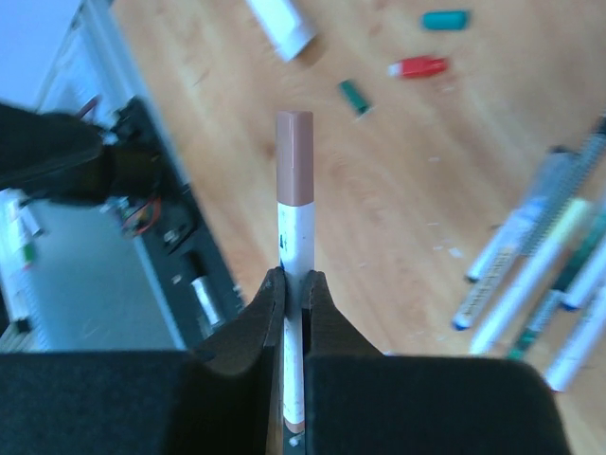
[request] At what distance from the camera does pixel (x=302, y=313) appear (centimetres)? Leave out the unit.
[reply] 9.9
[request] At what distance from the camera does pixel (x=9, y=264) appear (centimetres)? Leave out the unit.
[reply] 79.6
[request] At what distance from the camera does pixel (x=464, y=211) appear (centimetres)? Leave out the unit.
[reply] 28.7
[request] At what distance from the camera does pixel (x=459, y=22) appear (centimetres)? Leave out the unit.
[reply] 27.6
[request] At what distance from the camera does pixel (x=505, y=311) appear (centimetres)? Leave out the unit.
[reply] 26.4
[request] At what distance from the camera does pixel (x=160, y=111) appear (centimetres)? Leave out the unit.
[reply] 49.9
